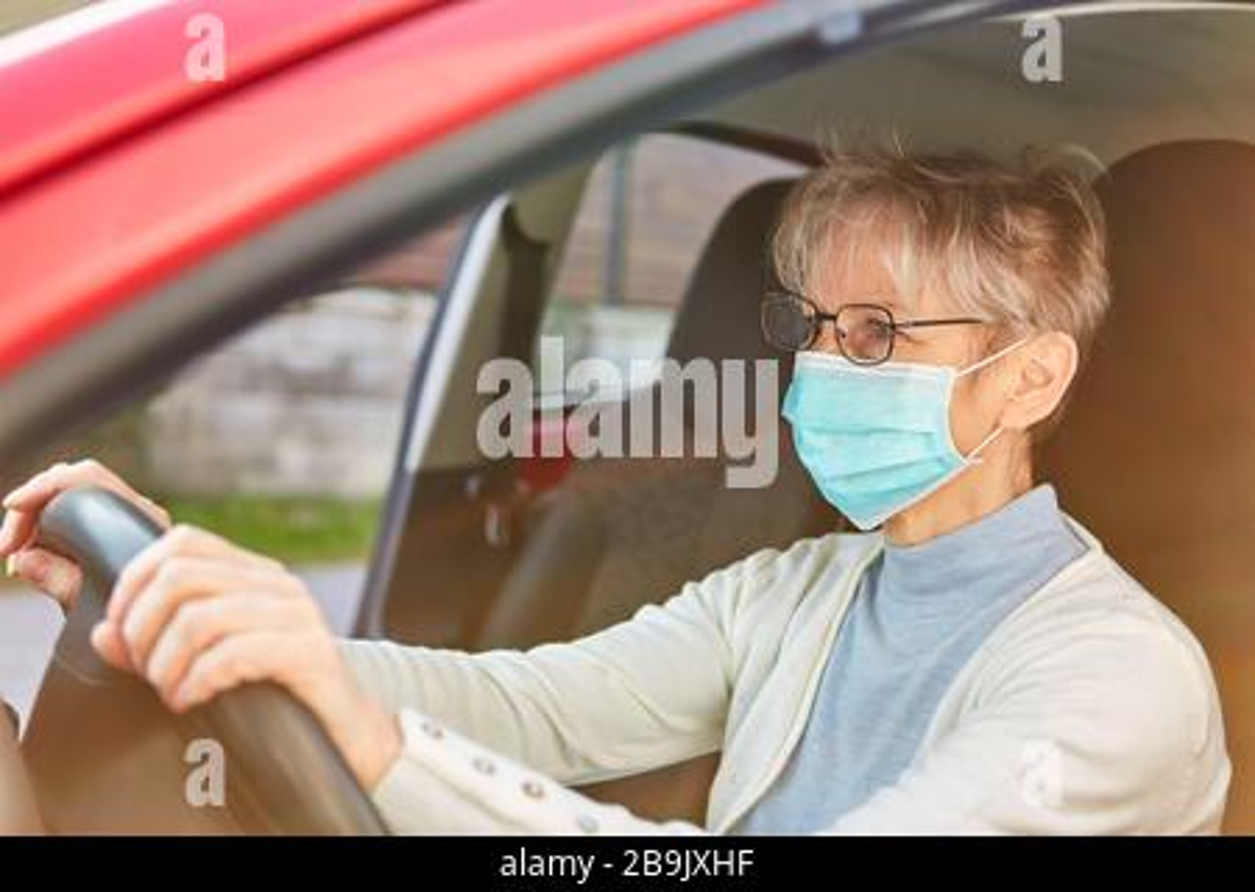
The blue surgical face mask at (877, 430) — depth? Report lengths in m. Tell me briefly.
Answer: It's roughly 1.9 metres from the lens.
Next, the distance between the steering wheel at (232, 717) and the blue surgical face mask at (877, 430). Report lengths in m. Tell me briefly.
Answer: 0.5 metres or so.
